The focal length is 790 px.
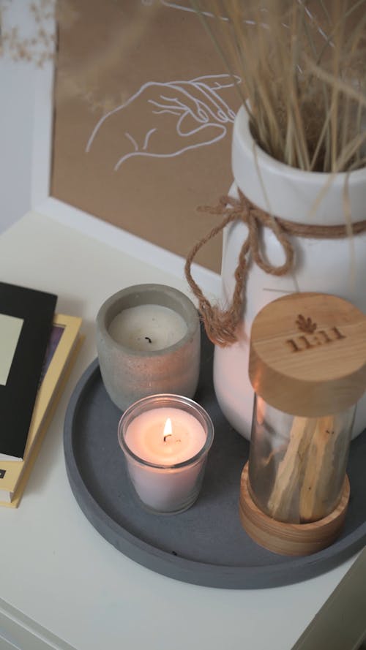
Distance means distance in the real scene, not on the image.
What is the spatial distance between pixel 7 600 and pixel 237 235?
34cm

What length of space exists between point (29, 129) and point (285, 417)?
0.55m

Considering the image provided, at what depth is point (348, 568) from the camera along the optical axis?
628 mm

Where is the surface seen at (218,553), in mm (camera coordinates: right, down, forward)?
(28, 180, 625)

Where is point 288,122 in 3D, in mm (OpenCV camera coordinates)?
(66, -126, 492)

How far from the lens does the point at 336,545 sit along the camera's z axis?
2.02 feet

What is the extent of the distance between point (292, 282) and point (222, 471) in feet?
0.68

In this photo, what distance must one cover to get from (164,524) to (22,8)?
561 mm

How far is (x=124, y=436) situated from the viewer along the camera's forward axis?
64cm

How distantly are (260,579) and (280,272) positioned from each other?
240 mm

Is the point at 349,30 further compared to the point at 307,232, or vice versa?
the point at 349,30

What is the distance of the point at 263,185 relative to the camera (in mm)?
516

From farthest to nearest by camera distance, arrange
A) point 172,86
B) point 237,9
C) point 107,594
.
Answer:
point 172,86, point 107,594, point 237,9

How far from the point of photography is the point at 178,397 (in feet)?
2.18

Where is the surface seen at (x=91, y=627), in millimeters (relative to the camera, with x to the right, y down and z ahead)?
(-70, 231, 603)

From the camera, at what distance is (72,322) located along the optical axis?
801mm

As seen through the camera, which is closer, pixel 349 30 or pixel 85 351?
pixel 349 30

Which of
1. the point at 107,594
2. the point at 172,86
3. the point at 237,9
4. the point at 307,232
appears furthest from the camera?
the point at 172,86

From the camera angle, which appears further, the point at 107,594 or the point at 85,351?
the point at 85,351

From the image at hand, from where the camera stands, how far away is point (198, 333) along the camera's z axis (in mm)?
672

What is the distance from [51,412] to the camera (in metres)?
0.74

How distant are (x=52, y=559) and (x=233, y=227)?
31 cm

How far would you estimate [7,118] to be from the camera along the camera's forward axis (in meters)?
0.96
